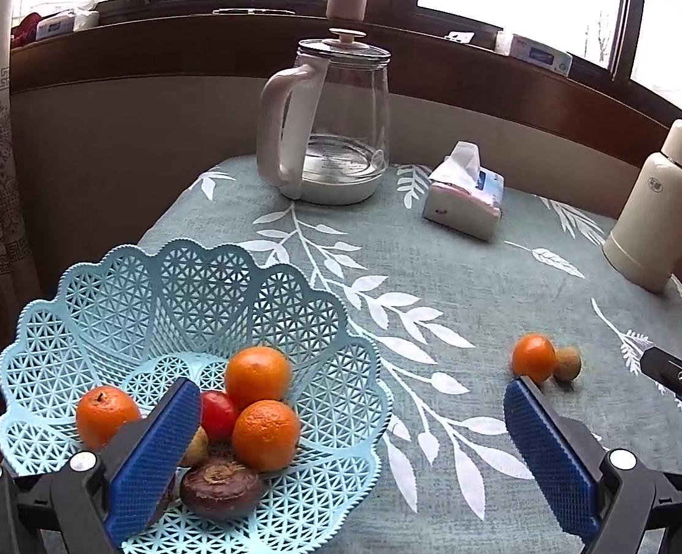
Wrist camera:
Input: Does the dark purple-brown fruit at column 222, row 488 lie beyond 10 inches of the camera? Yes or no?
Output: no
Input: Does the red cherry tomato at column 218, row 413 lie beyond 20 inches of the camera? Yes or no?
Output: no
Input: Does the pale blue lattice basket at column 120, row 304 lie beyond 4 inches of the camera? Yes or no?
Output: yes
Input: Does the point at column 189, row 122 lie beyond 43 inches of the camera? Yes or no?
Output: no
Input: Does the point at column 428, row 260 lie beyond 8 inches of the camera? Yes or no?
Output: yes
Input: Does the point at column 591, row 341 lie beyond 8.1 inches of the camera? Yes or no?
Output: yes
